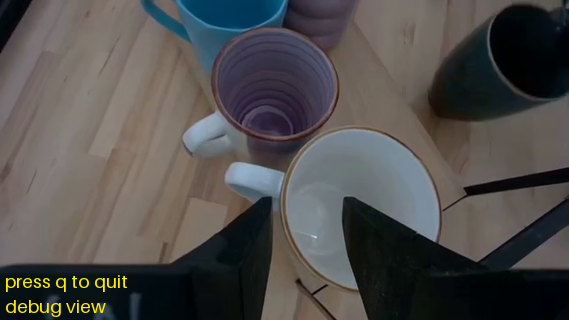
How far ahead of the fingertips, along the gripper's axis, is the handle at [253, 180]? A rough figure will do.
6 cm
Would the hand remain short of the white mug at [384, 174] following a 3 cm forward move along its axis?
Yes
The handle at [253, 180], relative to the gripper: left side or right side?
Left
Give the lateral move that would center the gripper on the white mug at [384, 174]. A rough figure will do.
5 cm right
